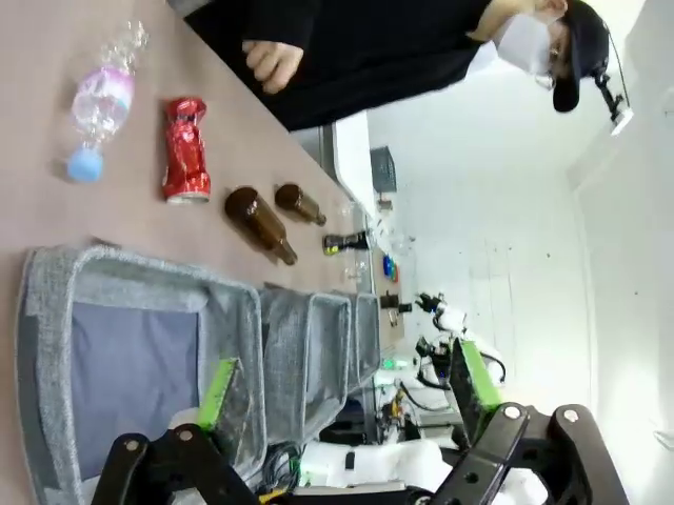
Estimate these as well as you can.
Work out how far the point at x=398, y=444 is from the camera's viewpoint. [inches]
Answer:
~38.6 in.
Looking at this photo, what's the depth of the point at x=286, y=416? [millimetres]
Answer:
~494 mm.
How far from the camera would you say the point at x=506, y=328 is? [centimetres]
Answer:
~335.0 cm.
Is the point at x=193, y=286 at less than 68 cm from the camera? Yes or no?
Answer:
Yes.
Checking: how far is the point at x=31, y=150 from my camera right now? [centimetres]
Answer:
~23.2 cm.
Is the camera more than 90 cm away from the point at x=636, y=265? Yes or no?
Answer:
Yes.
